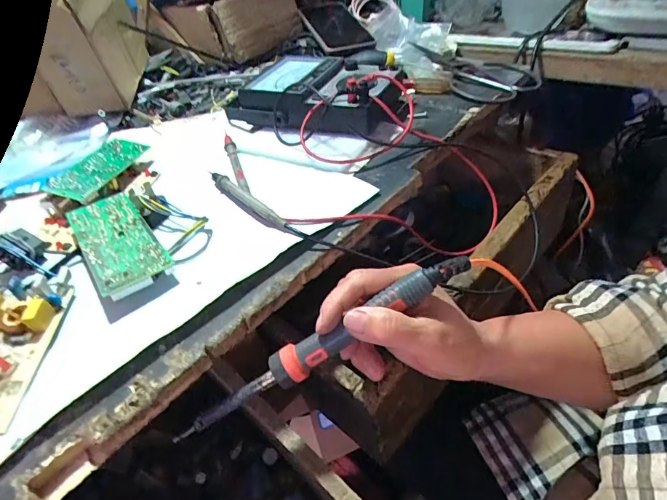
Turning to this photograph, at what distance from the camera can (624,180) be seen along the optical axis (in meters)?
0.61

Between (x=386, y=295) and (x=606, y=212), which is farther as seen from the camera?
(x=606, y=212)

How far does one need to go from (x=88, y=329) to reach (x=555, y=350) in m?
0.34

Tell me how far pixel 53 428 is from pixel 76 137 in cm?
38.4

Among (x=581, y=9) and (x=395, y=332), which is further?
(x=581, y=9)

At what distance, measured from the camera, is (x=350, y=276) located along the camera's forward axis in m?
0.28

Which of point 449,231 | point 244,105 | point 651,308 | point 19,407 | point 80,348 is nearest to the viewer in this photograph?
point 19,407

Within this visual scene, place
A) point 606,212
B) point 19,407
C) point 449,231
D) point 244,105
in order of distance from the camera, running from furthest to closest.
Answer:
point 606,212, point 449,231, point 244,105, point 19,407

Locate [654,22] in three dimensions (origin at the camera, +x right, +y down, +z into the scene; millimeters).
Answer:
(359, -255, 467)

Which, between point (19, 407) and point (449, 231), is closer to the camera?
point (19, 407)

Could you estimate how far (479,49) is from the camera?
573mm

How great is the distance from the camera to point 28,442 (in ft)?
0.78

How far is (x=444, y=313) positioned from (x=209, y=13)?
1.621ft

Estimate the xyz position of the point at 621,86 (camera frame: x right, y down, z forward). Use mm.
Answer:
(342, -195, 496)

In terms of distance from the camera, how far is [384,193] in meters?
0.38

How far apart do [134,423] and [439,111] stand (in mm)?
423

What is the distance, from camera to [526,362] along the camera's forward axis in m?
0.31

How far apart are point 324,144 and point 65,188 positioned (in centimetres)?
25.7

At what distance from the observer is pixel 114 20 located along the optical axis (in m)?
0.52

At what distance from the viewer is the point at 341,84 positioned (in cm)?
44.6

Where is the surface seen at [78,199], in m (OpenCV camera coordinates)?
(-0.243, -0.048, 0.384)

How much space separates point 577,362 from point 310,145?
307mm

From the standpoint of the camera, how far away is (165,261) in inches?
12.33
